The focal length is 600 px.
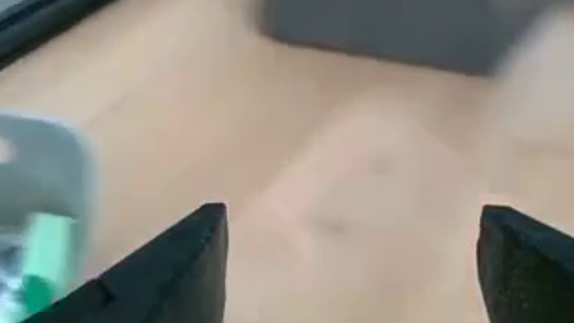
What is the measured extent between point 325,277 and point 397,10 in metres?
0.166

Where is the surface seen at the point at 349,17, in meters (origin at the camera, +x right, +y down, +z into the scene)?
(0.038, -0.089, 0.363)

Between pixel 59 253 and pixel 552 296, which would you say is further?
pixel 59 253

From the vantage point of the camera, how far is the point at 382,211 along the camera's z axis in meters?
0.327

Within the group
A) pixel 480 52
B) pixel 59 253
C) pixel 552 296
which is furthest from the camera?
pixel 480 52

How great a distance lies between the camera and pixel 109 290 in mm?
73

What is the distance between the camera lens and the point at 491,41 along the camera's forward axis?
37.6cm

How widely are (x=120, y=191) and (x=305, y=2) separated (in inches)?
6.10

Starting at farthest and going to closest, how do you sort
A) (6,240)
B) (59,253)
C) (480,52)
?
(480,52)
(6,240)
(59,253)

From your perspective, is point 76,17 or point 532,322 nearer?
point 532,322

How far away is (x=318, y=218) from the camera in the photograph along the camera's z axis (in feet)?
1.037

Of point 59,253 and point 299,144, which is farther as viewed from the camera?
point 299,144

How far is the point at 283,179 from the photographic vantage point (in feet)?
1.069

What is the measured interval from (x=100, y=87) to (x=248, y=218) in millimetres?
116

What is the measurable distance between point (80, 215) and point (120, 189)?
7.1 centimetres

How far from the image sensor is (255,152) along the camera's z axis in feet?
1.093

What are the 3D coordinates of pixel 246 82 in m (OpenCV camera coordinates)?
(-0.025, -0.049, 0.362)

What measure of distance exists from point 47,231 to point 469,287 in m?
0.204

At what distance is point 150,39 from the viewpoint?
1.205ft

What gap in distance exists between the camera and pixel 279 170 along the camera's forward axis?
0.329 m

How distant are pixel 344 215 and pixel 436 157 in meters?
0.073

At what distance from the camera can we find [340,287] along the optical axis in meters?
0.297

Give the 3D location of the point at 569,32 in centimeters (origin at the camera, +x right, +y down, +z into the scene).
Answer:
(21.5, -9.9, 44.7)
